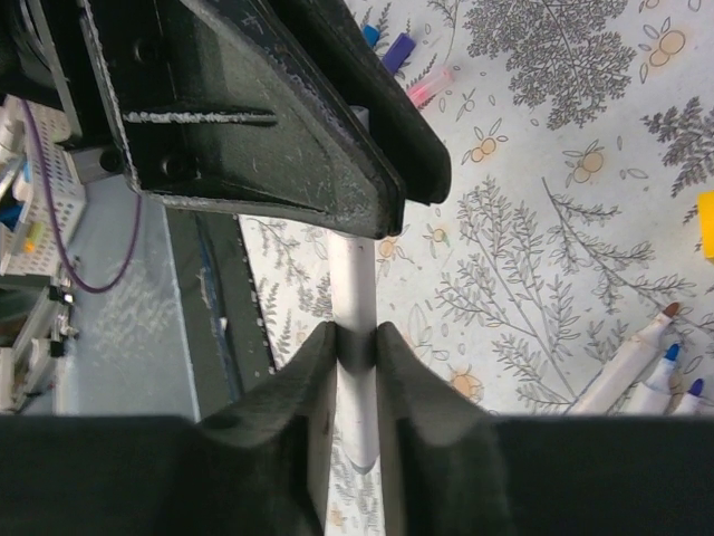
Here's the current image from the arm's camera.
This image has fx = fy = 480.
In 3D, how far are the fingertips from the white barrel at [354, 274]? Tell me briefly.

approx 2.4cm

